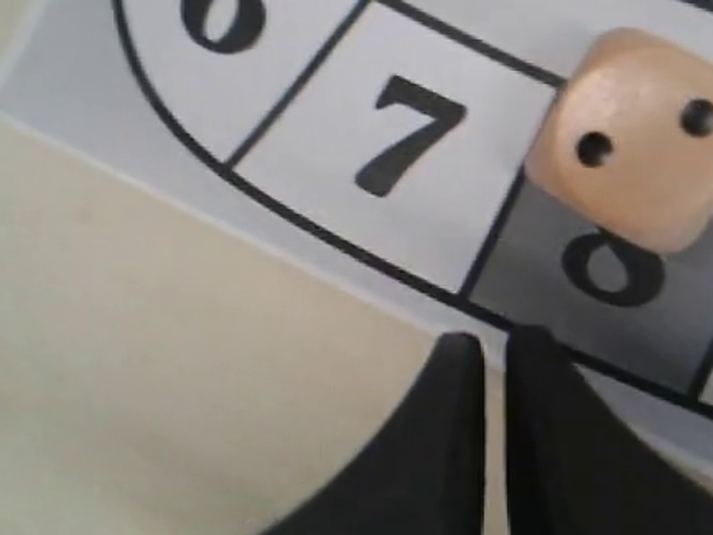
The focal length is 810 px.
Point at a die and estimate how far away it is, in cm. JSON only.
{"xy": [644, 135], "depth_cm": 12.3}
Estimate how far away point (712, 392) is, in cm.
14.8
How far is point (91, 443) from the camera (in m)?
0.169
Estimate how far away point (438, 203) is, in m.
0.156
